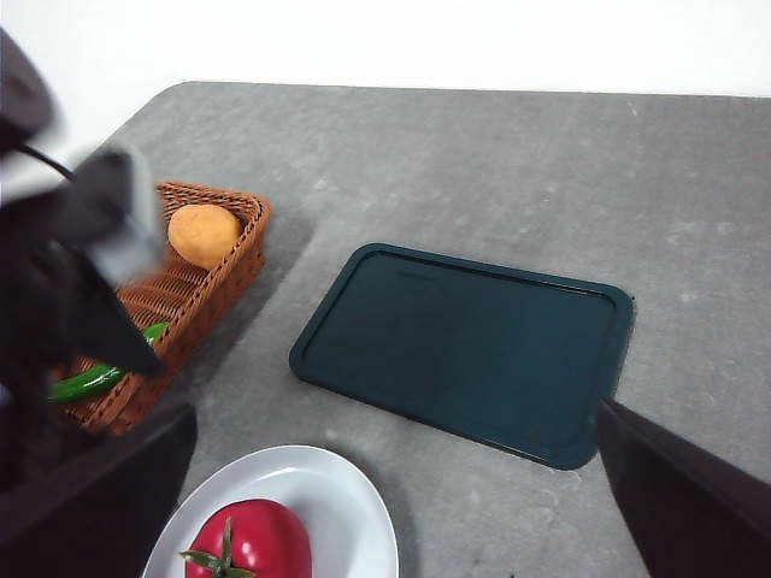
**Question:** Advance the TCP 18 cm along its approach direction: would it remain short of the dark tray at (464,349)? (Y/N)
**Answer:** Y.

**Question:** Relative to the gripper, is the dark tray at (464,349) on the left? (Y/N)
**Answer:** N.

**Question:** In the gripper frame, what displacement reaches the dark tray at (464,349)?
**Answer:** Right by 5.8 cm / down by 14.2 cm / forward by 30.3 cm.

